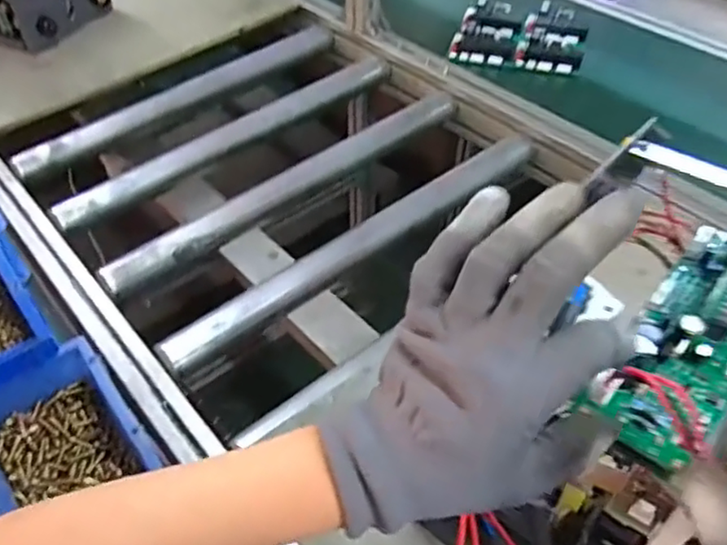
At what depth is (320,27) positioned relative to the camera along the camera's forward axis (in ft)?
3.913

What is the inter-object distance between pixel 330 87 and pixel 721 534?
3.007ft

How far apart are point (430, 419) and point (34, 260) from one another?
0.635m

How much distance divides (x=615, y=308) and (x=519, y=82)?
0.733 metres

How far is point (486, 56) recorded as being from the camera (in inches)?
41.74

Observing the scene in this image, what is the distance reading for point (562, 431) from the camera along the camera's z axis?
31.2cm

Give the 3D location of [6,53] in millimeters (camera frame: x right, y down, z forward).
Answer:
(-634, -386, 1109)

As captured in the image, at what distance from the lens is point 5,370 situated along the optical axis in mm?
505

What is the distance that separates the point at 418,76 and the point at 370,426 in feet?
2.939

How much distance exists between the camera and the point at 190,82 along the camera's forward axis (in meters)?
1.092

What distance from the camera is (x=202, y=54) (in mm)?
1109

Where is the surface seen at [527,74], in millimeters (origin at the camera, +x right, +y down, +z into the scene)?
(241, -300, 1036)

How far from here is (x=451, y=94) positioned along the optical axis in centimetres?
103.5

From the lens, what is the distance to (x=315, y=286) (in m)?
0.787

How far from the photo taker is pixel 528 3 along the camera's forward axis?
1.143 m

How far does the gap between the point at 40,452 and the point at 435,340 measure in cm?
40.3

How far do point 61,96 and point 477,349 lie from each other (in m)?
0.973

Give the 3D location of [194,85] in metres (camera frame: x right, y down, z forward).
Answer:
(-0.294, -0.316, 1.098)
